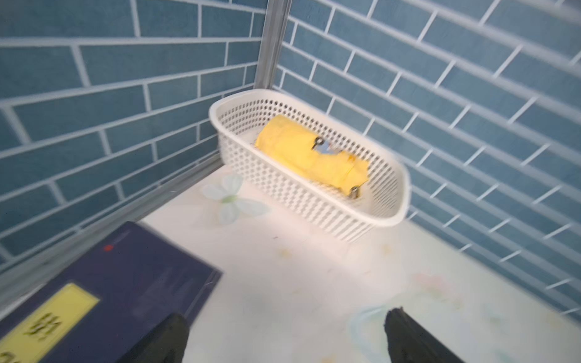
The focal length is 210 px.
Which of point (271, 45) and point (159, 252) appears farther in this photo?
point (271, 45)

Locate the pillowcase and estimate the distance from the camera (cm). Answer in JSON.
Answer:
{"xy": [309, 153], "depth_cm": 43.3}

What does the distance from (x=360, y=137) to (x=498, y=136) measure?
22.6 centimetres

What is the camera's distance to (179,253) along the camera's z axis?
0.834 ft

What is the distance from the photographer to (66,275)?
202mm

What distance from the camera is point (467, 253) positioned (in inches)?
18.31

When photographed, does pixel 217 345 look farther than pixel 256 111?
No

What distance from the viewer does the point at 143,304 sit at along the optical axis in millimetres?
205

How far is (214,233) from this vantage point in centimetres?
29.4

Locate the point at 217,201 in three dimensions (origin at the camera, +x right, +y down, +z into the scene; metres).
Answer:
(-0.120, 0.031, 0.335)

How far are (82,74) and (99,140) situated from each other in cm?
7.5

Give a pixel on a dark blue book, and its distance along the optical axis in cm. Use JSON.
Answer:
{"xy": [129, 278], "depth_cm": 21.8}

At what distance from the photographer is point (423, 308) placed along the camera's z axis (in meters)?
0.313

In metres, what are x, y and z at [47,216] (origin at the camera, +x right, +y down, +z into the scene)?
(-0.290, 0.039, 0.240)

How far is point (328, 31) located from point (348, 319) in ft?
1.549

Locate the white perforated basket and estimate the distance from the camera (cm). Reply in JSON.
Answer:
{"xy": [402, 188], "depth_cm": 36.2}

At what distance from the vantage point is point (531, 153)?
1.166 feet

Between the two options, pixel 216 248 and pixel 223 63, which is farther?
pixel 223 63

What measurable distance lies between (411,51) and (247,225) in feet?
1.310

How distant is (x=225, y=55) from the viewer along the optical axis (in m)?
0.383
